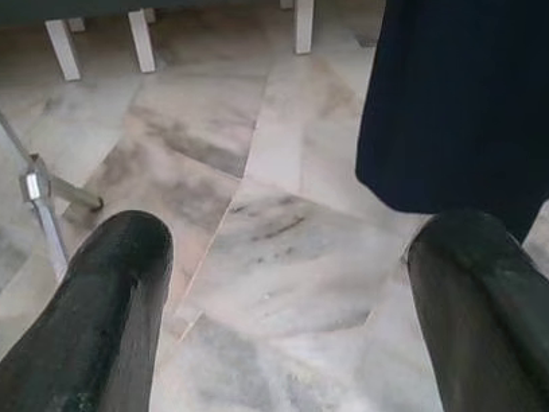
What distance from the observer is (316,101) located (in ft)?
4.204

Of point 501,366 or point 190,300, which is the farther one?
point 190,300

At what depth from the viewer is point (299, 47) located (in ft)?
4.575

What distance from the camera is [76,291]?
7.2 cm

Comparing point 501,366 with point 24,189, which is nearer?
point 501,366

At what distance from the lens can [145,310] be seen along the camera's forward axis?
82 millimetres

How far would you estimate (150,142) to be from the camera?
1.188 meters

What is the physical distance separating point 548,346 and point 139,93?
1.328m

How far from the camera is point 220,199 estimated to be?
1.067 m

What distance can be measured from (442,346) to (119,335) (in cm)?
5.5

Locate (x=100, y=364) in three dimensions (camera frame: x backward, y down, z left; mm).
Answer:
(-61, 18, 20)

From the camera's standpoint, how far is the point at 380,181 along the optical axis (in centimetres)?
96.8

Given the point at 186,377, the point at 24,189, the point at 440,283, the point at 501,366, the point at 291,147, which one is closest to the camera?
the point at 501,366

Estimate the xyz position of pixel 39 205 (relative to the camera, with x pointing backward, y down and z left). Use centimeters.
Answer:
(-69.3, 0.0, 30.7)

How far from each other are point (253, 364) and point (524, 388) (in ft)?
2.615

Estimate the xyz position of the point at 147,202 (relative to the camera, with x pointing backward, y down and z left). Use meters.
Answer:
(-1.062, -0.005, 0.252)

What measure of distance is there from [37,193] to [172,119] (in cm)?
58.6

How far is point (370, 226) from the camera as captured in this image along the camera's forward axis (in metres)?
1.016

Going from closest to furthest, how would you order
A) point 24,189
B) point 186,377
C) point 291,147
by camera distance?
1. point 24,189
2. point 186,377
3. point 291,147

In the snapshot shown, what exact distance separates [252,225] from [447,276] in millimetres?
934

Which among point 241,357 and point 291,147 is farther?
point 291,147

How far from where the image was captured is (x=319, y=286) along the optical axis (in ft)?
3.043

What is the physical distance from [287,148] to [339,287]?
365mm
